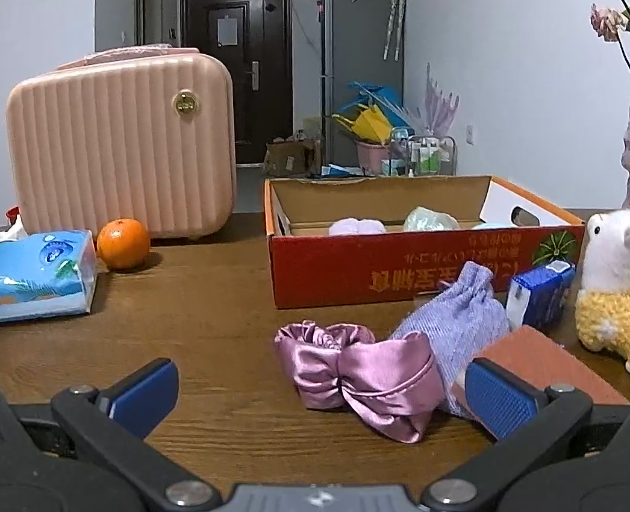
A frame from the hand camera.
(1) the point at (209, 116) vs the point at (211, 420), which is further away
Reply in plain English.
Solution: From the camera's viewpoint, the farther of the point at (209, 116) and the point at (211, 420) is the point at (209, 116).
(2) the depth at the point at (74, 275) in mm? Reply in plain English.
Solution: The distance between the lens and the point at (74, 275) is 374 mm.
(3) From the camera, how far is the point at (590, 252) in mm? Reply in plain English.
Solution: From the look of it, the point at (590, 252) is 316 mm from the camera.
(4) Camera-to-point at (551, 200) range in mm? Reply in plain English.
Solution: The z-distance from the camera to the point at (551, 200) is 1285 mm.
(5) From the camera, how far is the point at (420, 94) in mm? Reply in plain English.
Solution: The distance from the camera to the point at (420, 94) is 2576 mm.
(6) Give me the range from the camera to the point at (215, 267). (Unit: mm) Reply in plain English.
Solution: The depth of the point at (215, 267) is 495 mm.
